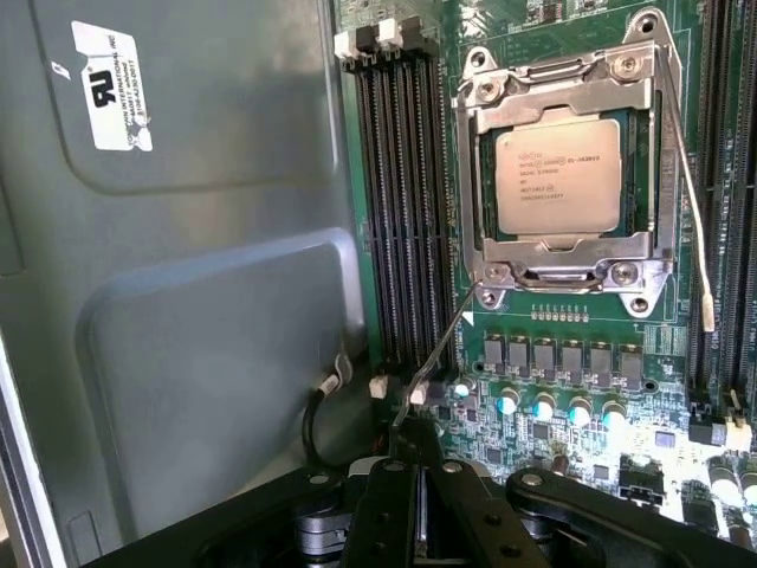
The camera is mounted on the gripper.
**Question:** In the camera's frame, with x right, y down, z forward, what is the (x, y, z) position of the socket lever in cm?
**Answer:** 2.8, 2.4, 20.4

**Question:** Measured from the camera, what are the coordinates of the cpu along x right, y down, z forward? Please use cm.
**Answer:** 6.5, -4.1, 16.7

